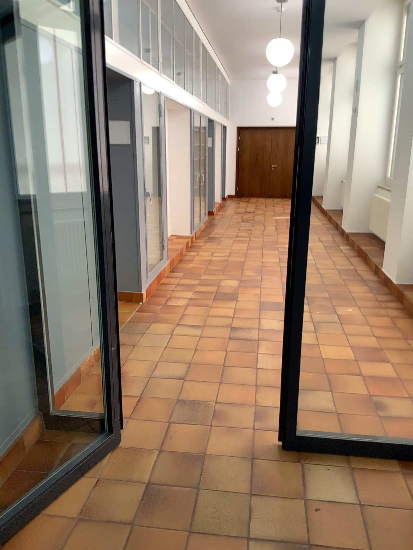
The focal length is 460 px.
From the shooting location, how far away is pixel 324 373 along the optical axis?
324cm

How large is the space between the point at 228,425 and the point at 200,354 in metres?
0.93

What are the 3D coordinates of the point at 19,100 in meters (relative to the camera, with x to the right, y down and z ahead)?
(-0.92, -0.83, 2.27)

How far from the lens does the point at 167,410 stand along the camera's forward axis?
2799 millimetres

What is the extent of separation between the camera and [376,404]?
286 cm

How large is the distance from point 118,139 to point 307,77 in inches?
110

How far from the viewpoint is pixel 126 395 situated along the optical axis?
297cm

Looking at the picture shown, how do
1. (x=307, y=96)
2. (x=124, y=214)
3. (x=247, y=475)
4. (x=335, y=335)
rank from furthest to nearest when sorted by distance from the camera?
1. (x=124, y=214)
2. (x=335, y=335)
3. (x=247, y=475)
4. (x=307, y=96)

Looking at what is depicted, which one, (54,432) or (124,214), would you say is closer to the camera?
(54,432)

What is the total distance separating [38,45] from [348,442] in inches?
105

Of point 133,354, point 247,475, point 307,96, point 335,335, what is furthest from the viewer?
point 335,335

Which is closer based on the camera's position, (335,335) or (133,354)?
(133,354)

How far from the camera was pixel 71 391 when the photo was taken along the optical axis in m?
3.03

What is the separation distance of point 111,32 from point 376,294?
3608mm

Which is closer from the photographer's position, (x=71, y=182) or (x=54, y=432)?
(x=54, y=432)

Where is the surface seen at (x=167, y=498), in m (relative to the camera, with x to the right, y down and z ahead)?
(-0.17, 1.05, 2.09)

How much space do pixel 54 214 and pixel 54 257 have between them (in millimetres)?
249

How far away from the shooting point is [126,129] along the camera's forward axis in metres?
4.48

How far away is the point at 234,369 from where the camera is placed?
3299mm

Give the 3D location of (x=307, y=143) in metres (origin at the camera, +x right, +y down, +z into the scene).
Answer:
(0.44, -0.54, 1.96)

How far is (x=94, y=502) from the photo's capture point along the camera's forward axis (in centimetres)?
206

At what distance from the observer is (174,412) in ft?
9.10

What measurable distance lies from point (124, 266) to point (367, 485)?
3197 mm
